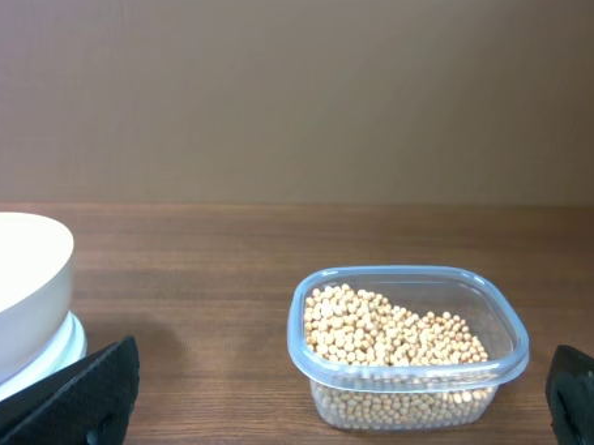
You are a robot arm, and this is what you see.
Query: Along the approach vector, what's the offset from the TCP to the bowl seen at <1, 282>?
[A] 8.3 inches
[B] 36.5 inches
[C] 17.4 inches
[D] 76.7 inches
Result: A
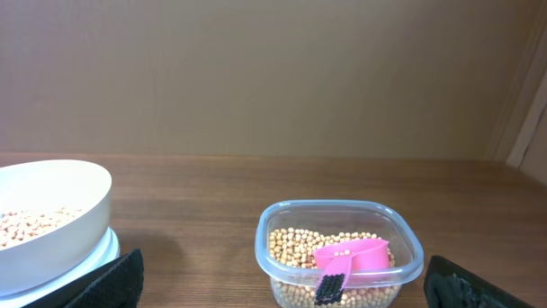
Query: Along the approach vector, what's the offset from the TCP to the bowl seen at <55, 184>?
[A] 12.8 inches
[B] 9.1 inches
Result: B
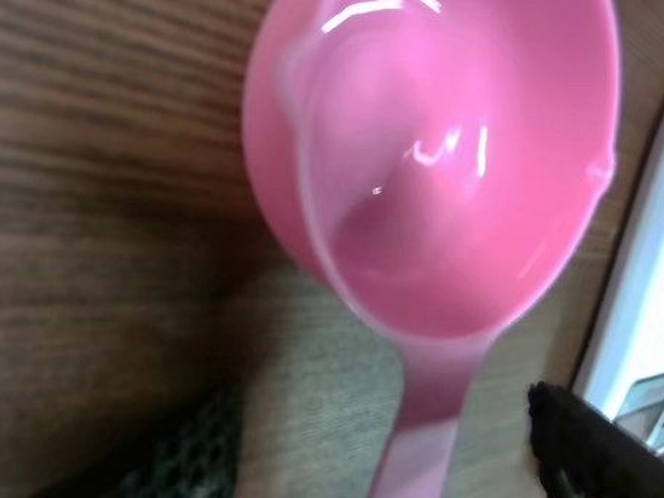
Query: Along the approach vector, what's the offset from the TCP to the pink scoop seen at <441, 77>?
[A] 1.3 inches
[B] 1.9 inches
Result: A
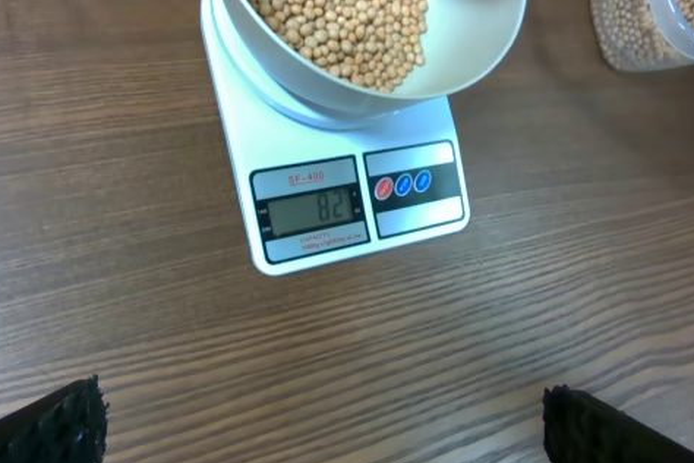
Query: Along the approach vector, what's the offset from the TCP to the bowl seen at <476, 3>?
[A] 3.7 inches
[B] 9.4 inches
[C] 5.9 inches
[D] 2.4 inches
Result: B
